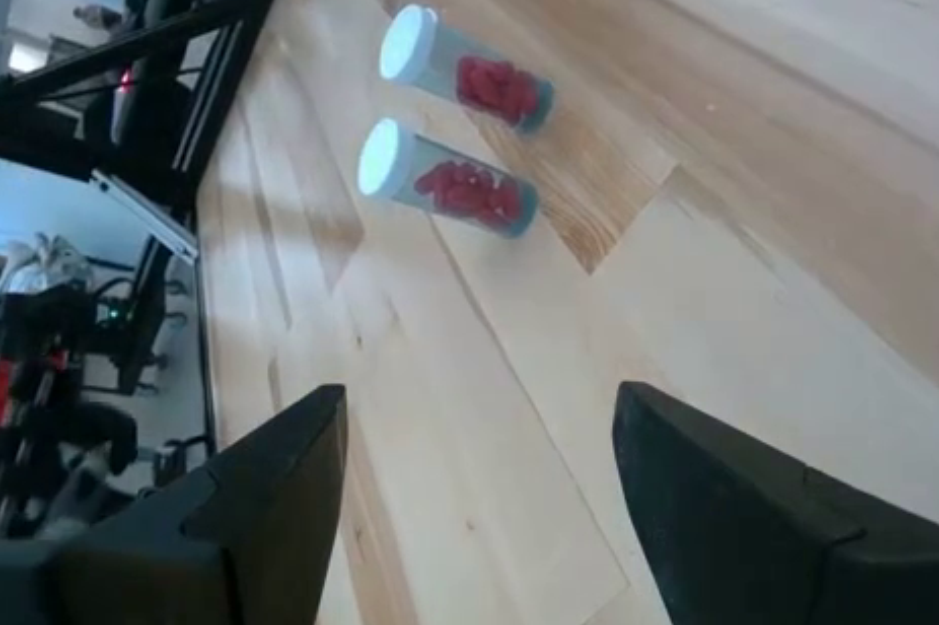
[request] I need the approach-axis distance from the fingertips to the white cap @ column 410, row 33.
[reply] Looks like 13.3 cm.
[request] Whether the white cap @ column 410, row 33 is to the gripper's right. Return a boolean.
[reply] False
